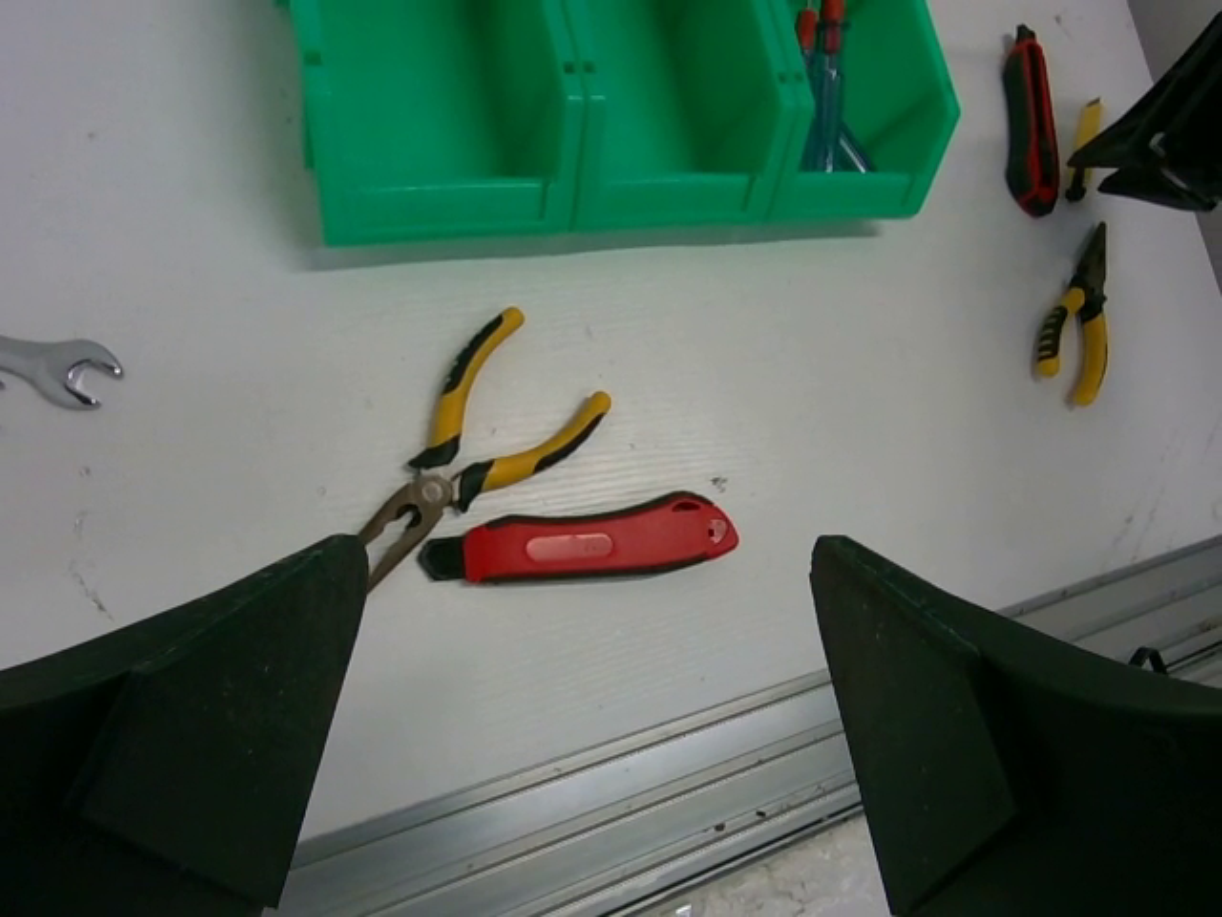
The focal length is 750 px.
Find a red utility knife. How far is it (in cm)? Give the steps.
Location: (669, 533)
Edges: (425, 567), (731, 523)
Apparent span = √((731 − 425)² + (567 − 523)²) = 309 px
Real span ≈ 15.5 cm
Distance = focal length × real span / apparent span = 750 × 15.5 / 309 = 37.6 cm
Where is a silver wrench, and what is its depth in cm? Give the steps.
Location: (52, 367)
Edges: (58, 403), (61, 342)
Apparent span = √((61 − 58)² + (403 − 342)²) = 61 px
Real span ≈ 2.6 cm
Distance = focal length × real span / apparent span = 750 × 2.6 / 61 = 32.0 cm
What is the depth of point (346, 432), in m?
0.345
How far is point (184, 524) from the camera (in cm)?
31.4
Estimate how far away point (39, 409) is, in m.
0.301
